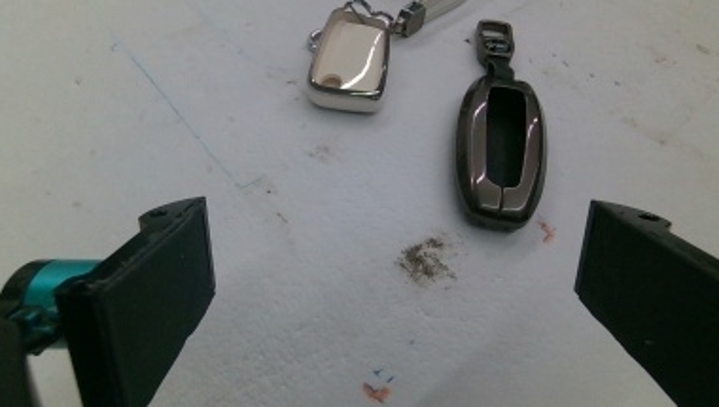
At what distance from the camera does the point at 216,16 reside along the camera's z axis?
262 millimetres

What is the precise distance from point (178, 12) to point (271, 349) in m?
0.232

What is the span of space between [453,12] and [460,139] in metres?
0.131

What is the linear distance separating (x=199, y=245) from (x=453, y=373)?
0.096 metres

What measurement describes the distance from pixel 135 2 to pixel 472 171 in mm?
252

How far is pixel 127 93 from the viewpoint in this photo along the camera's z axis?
0.703 ft

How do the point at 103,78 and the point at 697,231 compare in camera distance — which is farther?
the point at 103,78

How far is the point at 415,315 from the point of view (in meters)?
0.149

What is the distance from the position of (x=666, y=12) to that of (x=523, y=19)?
0.105 m

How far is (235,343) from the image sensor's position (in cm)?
14.1

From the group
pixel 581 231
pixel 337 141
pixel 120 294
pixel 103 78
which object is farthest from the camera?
pixel 103 78

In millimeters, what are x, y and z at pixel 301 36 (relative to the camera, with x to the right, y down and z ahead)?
(-36, -103, 250)

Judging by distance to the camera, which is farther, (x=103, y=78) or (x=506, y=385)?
(x=103, y=78)

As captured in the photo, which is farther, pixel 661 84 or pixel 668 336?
pixel 661 84

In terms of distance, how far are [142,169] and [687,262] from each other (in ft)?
0.635

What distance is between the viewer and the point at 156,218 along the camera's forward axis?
0.276ft

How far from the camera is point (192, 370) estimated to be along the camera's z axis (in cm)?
13.5

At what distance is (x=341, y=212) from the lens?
0.174 m

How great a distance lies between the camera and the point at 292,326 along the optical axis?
0.477ft

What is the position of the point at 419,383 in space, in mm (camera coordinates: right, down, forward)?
(20, 59, 137)

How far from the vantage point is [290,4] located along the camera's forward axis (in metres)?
0.272

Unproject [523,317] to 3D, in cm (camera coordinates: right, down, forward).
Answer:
(6.0, 4.1, 15.1)

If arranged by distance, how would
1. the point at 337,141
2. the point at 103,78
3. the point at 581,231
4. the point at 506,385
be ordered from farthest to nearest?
the point at 103,78, the point at 337,141, the point at 581,231, the point at 506,385
